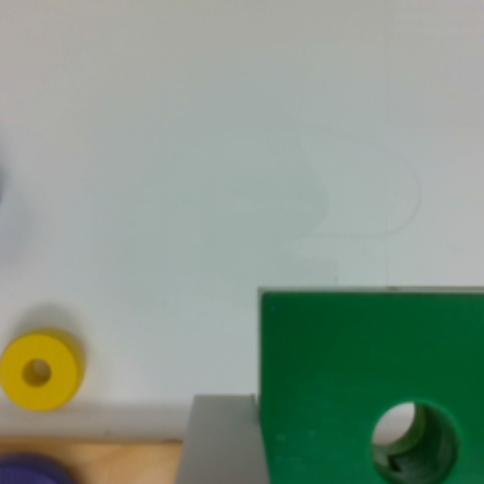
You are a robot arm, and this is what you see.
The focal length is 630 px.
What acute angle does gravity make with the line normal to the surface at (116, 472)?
1°
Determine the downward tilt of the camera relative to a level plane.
88°
